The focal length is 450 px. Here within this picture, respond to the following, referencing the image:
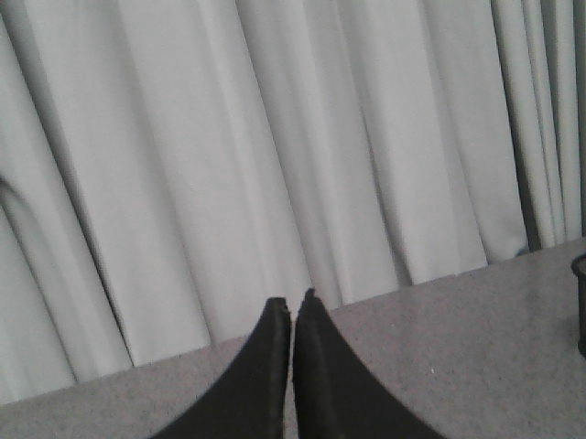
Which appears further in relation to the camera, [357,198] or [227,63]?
[357,198]

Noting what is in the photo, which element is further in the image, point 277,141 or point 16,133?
point 277,141

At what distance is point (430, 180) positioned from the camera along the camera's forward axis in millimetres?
661

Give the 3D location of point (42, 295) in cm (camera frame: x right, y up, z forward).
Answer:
(-31.3, -11.8, 56.9)

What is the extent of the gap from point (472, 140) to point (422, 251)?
7.64 inches

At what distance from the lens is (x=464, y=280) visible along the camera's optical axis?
0.68 meters

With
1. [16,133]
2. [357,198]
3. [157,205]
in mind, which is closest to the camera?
[16,133]

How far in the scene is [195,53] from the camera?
0.57m

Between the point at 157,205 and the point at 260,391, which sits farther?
the point at 157,205

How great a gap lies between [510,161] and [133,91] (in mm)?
577

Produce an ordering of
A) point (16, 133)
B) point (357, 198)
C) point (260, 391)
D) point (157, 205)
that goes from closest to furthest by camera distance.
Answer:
1. point (260, 391)
2. point (16, 133)
3. point (157, 205)
4. point (357, 198)

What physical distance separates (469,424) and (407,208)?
0.32 meters

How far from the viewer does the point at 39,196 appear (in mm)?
531

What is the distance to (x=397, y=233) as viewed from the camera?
0.69 meters

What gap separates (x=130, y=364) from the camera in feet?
2.00

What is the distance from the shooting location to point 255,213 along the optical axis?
593mm

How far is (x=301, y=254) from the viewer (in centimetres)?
63.9

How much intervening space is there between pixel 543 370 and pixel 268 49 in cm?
48.8

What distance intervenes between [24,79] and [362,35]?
1.376ft

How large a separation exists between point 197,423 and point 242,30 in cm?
55.5

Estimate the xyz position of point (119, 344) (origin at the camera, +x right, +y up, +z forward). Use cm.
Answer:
(-22.9, -18.8, 59.7)

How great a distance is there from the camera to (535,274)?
662mm

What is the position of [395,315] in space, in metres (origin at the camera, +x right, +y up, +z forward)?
(0.138, -0.156, 0.617)
